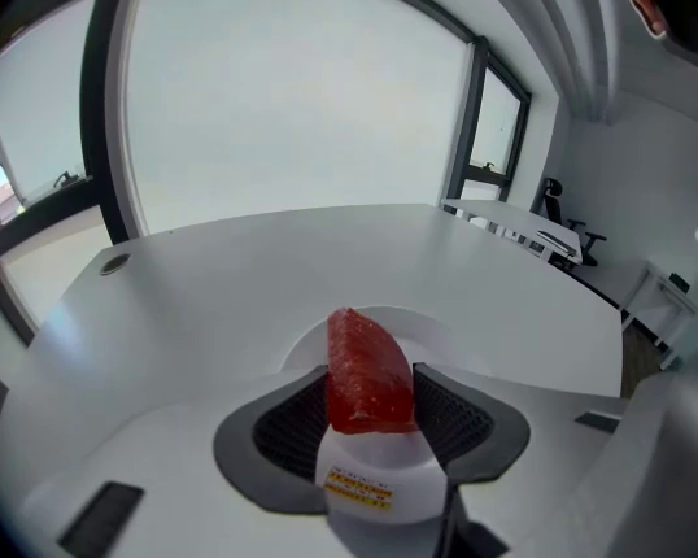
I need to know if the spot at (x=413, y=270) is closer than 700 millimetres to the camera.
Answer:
Yes
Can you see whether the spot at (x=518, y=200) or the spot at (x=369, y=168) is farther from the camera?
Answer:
The spot at (x=518, y=200)
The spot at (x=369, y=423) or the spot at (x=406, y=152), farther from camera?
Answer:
The spot at (x=406, y=152)
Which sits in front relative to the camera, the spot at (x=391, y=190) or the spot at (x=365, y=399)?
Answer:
The spot at (x=365, y=399)
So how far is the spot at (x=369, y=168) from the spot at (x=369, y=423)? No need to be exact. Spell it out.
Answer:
Nine hundred fifty millimetres
